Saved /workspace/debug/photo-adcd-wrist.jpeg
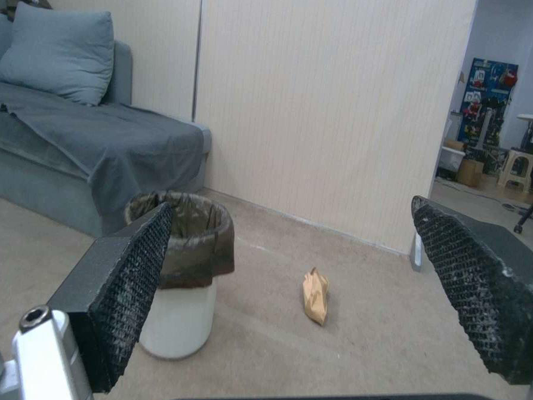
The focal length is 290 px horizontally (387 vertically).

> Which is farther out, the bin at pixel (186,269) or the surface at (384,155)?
the surface at (384,155)
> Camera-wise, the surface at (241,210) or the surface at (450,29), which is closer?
the surface at (450,29)
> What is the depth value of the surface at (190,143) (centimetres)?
approximately 144 cm
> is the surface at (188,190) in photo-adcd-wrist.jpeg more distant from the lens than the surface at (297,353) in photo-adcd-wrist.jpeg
yes
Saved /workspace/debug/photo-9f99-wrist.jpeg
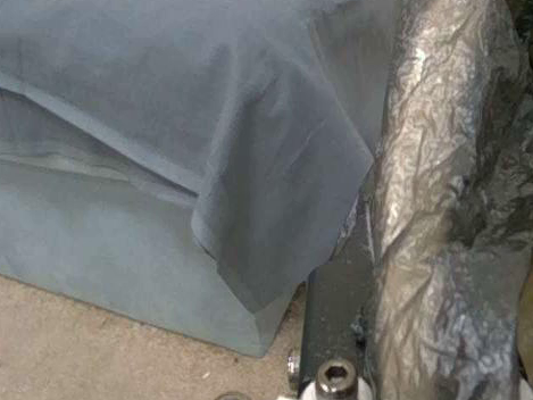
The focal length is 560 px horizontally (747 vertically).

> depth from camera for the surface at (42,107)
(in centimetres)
approximately 46 cm
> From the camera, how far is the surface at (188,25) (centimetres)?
approximately 41 cm
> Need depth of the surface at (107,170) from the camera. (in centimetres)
approximately 49 cm
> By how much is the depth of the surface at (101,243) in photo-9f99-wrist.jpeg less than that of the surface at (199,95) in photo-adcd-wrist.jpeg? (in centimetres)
104 cm
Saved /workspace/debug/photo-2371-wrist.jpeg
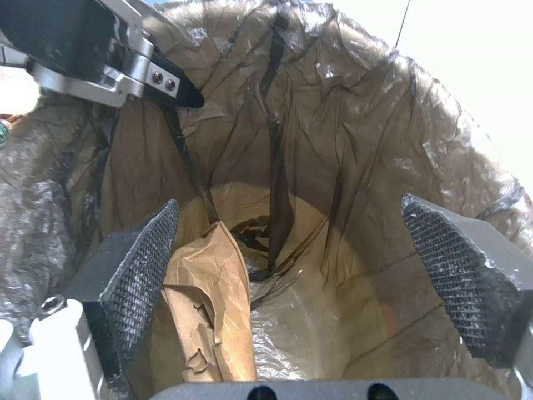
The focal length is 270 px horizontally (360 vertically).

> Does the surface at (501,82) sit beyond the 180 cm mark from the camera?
no
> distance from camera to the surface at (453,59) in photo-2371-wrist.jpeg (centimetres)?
approximately 84 cm
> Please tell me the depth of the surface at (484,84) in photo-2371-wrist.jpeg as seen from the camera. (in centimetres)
approximately 79 cm
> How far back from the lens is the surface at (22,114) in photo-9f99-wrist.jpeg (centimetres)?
approximately 49 cm
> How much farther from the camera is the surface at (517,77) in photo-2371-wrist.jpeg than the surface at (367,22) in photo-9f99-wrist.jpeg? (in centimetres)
21 cm
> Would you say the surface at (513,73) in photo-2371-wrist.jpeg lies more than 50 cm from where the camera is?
yes
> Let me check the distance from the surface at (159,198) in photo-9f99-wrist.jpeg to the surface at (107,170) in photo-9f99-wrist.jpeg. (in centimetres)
approximately 5 cm
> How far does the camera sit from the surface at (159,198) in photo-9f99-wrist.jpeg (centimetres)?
approximately 51 cm
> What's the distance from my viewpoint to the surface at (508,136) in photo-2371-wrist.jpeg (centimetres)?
approximately 76 cm
